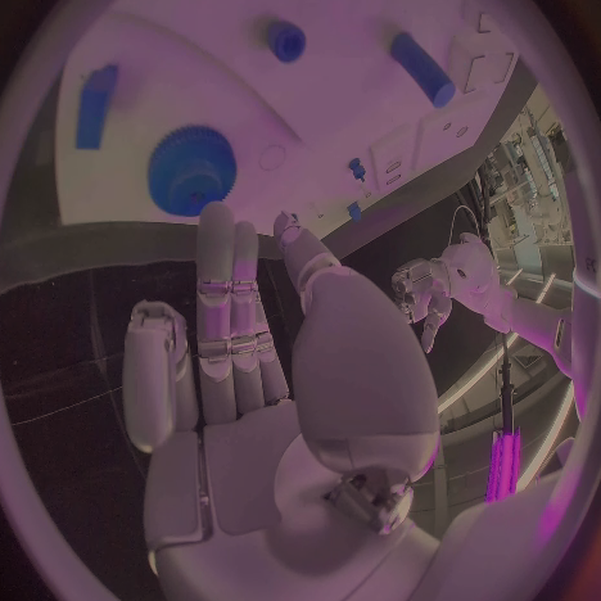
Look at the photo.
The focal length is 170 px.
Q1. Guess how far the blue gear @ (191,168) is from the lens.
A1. 76 millimeters

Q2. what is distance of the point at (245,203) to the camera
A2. 158 millimeters

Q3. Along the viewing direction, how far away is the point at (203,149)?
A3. 74 millimeters

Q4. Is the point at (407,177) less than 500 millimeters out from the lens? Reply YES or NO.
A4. YES

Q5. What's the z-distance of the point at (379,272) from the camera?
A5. 751 millimeters

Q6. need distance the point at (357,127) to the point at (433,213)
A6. 689 millimeters

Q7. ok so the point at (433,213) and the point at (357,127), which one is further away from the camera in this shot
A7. The point at (433,213)

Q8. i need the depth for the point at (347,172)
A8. 182 millimeters

